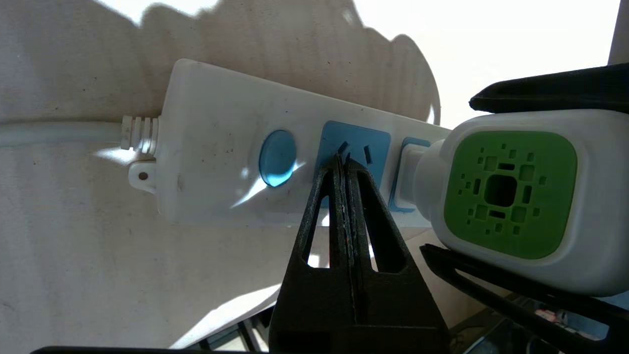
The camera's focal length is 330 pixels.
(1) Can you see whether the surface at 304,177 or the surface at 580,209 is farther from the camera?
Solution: the surface at 304,177
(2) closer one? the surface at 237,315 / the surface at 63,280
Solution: the surface at 63,280
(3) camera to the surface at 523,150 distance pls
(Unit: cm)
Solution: 9.4 centimetres
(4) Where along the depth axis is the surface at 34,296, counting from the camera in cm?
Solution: 10.1 centimetres
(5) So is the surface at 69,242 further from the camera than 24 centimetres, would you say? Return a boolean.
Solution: false
